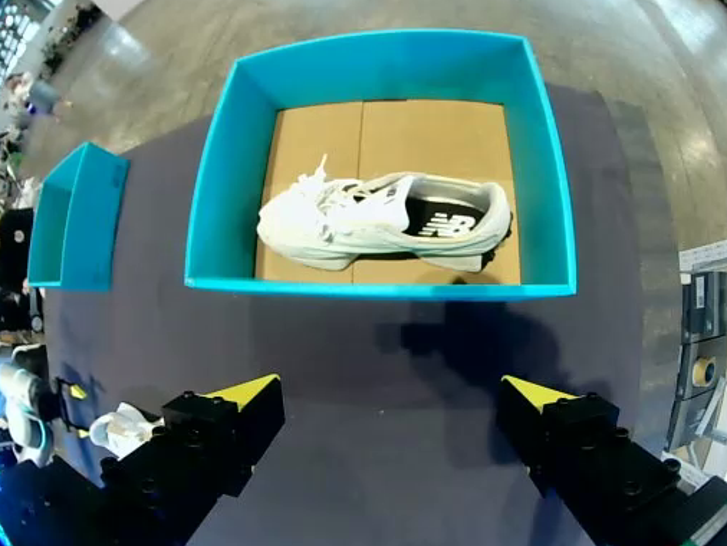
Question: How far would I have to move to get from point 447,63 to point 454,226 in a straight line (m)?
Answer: 0.213 metres

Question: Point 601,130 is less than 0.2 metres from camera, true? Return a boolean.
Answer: false

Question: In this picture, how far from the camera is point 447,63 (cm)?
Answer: 30.4 centimetres

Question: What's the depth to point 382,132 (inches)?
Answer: 15.5 inches

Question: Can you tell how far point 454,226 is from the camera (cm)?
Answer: 32.1 centimetres

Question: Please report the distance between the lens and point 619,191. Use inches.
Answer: 12.7 inches

